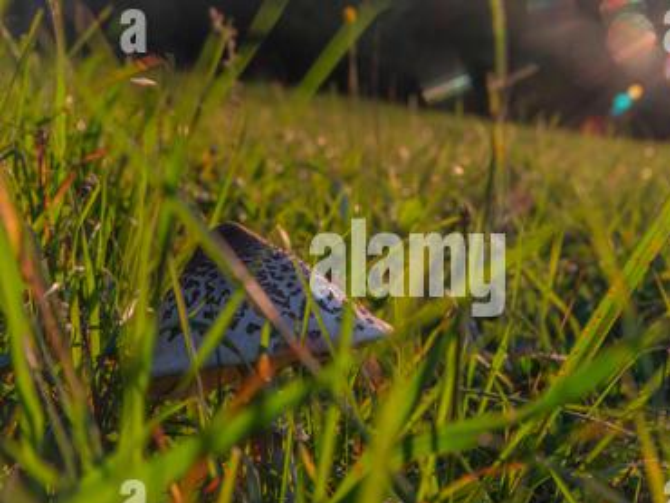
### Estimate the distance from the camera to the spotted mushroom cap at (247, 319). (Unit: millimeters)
833

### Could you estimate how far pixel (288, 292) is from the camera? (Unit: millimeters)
844

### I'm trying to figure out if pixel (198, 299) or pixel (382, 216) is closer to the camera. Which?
pixel (198, 299)

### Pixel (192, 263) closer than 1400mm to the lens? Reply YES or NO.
YES.

